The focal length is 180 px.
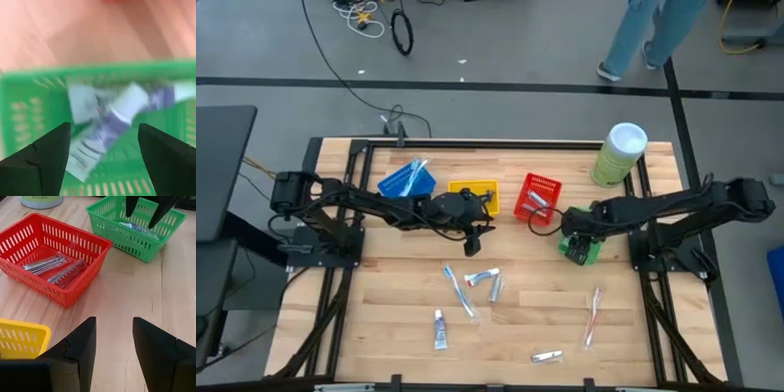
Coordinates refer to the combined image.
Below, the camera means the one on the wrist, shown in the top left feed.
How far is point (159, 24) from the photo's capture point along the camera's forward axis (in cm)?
15.5

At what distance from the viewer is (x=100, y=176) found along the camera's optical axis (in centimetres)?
16.2

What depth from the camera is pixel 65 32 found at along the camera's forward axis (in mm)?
149

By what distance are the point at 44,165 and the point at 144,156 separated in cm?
5.7

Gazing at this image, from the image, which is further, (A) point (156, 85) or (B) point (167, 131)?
(B) point (167, 131)

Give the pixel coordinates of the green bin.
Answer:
(8,109)

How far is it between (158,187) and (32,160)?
0.059m

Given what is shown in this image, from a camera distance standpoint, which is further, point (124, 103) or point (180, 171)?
point (124, 103)

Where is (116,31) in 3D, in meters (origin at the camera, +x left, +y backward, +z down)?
(-0.016, -0.153, -0.057)

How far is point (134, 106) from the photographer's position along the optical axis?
116mm

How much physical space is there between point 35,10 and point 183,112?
157mm

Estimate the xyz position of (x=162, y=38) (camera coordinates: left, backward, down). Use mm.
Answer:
(-56, -157, -52)

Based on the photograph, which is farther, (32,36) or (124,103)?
(32,36)

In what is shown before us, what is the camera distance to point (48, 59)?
15.0cm

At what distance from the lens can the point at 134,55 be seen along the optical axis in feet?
0.512

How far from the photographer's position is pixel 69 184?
159 millimetres

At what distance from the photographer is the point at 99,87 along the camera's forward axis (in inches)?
5.35

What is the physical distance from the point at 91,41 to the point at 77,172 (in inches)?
4.37
